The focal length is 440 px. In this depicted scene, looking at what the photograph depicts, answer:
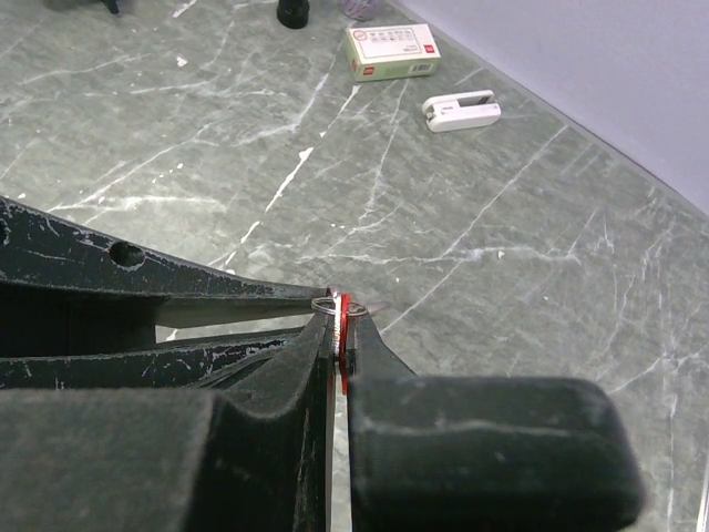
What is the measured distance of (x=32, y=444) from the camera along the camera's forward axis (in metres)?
0.03

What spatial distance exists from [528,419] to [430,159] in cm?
53.8

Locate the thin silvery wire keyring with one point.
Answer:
(322, 300)

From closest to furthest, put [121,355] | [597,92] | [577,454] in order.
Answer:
[577,454] < [121,355] < [597,92]

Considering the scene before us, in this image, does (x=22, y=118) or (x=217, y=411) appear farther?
(x=22, y=118)

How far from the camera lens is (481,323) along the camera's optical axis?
1.621ft

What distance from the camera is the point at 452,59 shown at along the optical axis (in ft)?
2.01

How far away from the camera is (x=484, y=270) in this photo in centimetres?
51.7

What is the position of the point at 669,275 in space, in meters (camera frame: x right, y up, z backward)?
(0.423, -0.017, -0.594)

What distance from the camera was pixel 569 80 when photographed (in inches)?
24.07

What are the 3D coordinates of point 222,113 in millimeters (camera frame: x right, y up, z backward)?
(-159, 169, -490)

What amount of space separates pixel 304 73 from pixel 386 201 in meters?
0.19

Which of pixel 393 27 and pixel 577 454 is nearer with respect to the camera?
pixel 577 454

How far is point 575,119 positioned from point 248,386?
697 mm

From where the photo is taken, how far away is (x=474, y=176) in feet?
1.82

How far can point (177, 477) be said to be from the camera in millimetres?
30

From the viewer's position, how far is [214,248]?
1.444ft

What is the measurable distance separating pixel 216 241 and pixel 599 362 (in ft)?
1.52
